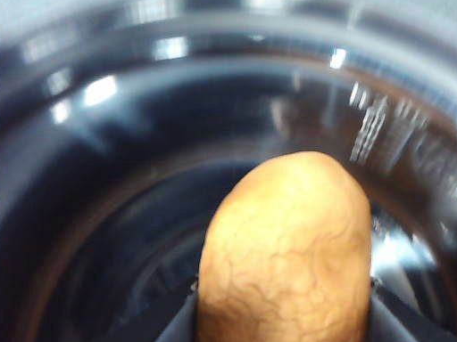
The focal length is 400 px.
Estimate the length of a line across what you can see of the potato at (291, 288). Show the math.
True size: about 4.5 cm
Opposite edges: (199, 281), (368, 295)
Size in the image = sqrt((368 - 199)^2 + (295 - 281)^2) = 170 px
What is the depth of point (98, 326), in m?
0.186
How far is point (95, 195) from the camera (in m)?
0.167
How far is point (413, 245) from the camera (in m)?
0.162
